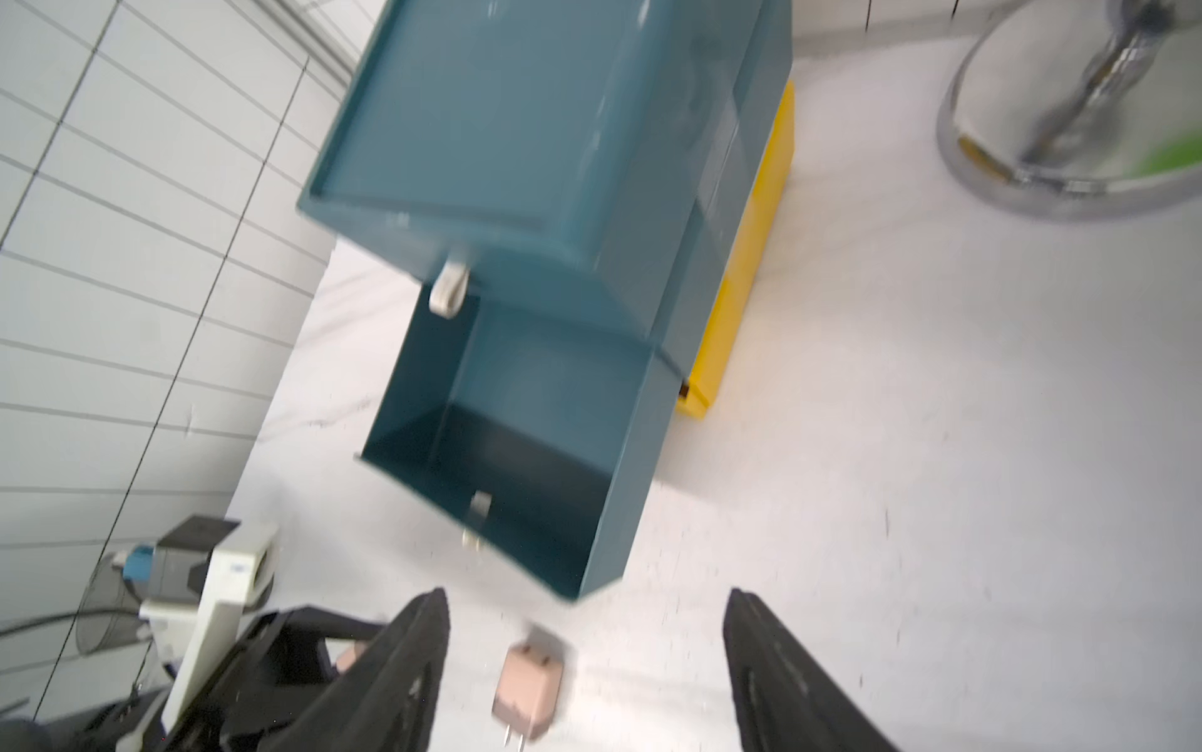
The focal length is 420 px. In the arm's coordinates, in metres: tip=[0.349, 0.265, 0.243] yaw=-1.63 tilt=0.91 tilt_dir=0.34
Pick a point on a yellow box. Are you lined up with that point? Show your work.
Yellow box: at (698, 393)
Spot straight below the gripper: (735, 568)
Error right in the picture: about -0.006 m
Error up in the picture: about 0.103 m
Picture right, in the arm's axes = (cos(yaw), sin(yaw)) = (cos(-1.63), sin(-1.63)) = (-0.059, -0.998)
Picture up, in the arm's axes = (-sin(yaw), cos(yaw)) = (0.998, -0.059)
Move = error right * picture right + error up * picture up = -0.006 * (-0.059, -0.998) + 0.103 * (0.998, -0.059) = (0.103, 0.000) m
Target = tip + move = (0.349, 0.265) + (0.103, 0.000) = (0.452, 0.265) m
Distance to move = sqrt(0.103^2 + 0.000^2) = 0.103 m
Lined up (within 0.02 m)? 0.103 >= 0.02, so no
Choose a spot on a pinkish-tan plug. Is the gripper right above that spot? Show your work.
Pinkish-tan plug: at (532, 672)
Spot straight below the gripper: (735, 568)
Error right in the picture: about -0.147 m
Error up in the picture: about -0.069 m
Picture right, in the arm's axes = (cos(yaw), sin(yaw)) = (cos(-1.63), sin(-1.63)) = (-0.059, -0.998)
Picture up, in the arm's axes = (-sin(yaw), cos(yaw)) = (0.998, -0.059)
Move = error right * picture right + error up * picture up = -0.147 * (-0.059, -0.998) + (-0.069) * (0.998, -0.059) = (-0.060, 0.151) m
Target = tip + move = (0.349, 0.265) + (-0.060, 0.151) = (0.289, 0.416) m
Distance to move = sqrt((-0.060)^2 + 0.151^2) = 0.162 m
Lined up (within 0.02 m)? 0.162 >= 0.02, so no
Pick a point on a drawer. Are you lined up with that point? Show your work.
Drawer: at (528, 405)
Spot straight below the gripper: (735, 568)
Error right in the picture: about -0.116 m
Error up in the picture: about 0.097 m
Picture right, in the arm's axes = (cos(yaw), sin(yaw)) = (cos(-1.63), sin(-1.63)) = (-0.059, -0.998)
Picture up, in the arm's axes = (-sin(yaw), cos(yaw)) = (0.998, -0.059)
Move = error right * picture right + error up * picture up = -0.116 * (-0.059, -0.998) + 0.097 * (0.998, -0.059) = (0.104, 0.110) m
Target = tip + move = (0.349, 0.265) + (0.104, 0.110) = (0.453, 0.375) m
Distance to move = sqrt(0.104^2 + 0.110^2) = 0.151 m
Lined up (within 0.02 m)? 0.151 >= 0.02, so no
